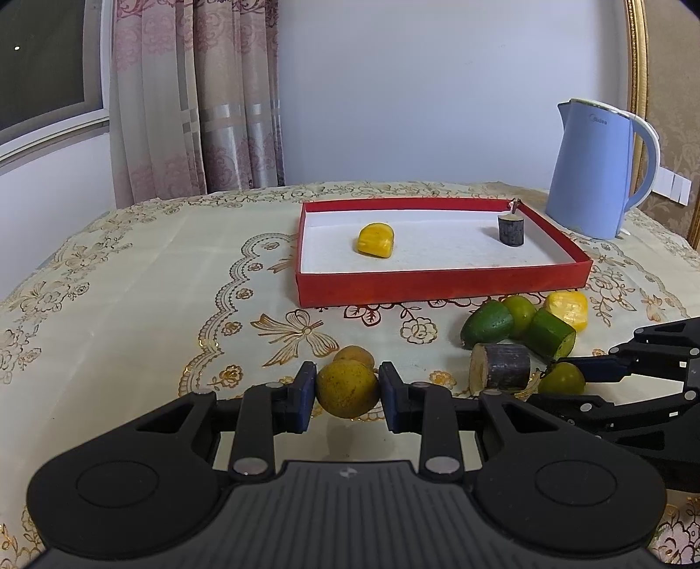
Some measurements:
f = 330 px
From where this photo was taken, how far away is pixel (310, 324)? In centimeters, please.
Estimated at 26.7 centimeters.

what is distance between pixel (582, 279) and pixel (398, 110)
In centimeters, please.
It comes to 99.9 centimeters.

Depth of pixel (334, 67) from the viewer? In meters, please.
About 1.026 meters from the camera.

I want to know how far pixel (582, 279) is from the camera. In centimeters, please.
29.5 centimeters from the camera.

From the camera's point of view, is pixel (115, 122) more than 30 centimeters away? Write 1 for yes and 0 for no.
1

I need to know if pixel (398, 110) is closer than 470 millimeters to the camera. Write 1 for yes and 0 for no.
0

